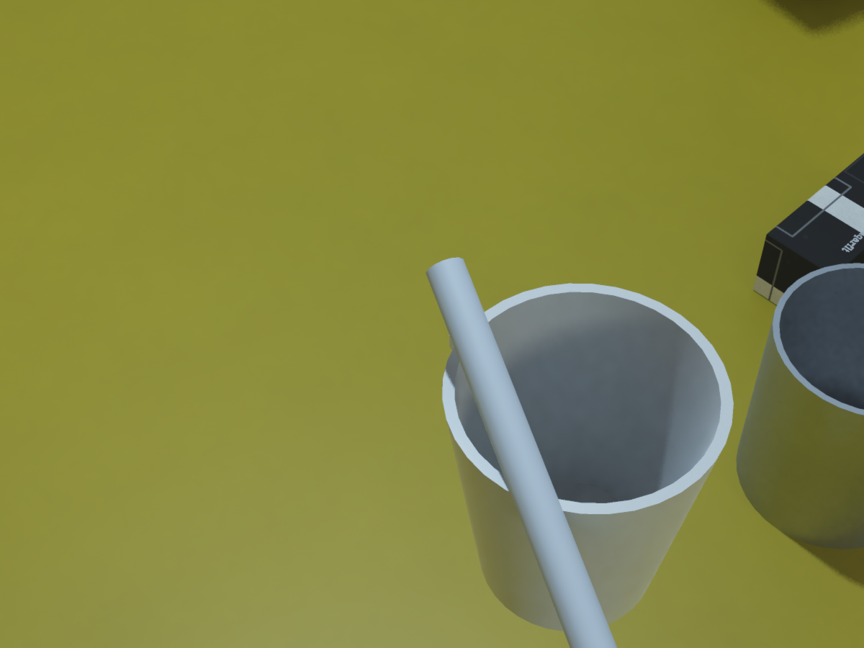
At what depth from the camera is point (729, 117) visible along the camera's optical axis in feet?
2.957

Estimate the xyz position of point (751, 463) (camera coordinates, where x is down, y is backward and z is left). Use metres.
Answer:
(0.068, -0.702, -0.156)

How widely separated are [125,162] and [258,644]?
1.123ft

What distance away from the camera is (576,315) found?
380 mm

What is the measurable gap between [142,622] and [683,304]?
0.339 metres

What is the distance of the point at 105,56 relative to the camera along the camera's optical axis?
94.4 centimetres

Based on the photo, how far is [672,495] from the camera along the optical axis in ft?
1.096

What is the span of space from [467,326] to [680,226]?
1.702 feet

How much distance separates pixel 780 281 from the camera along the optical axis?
2.579 ft

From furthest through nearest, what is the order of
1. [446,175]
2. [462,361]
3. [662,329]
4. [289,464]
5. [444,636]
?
[446,175]
[289,464]
[444,636]
[662,329]
[462,361]

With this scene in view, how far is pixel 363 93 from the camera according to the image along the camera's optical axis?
3.013 ft

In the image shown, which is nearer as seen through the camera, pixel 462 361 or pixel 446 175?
pixel 462 361

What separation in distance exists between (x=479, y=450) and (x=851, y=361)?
39.1 centimetres

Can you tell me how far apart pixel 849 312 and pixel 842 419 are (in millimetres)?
90

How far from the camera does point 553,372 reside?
0.393 metres

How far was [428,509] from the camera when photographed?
71.5 centimetres

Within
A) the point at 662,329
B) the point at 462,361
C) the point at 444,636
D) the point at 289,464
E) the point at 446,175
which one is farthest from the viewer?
the point at 446,175

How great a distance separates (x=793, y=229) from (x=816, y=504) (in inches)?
6.62

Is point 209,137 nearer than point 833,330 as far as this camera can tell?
No

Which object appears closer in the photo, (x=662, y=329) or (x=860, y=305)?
(x=662, y=329)

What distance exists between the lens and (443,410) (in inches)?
29.71

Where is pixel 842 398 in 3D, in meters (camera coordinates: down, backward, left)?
(0.039, -0.748, -0.214)

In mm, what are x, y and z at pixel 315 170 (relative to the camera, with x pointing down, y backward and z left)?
(-93, -873, 71)
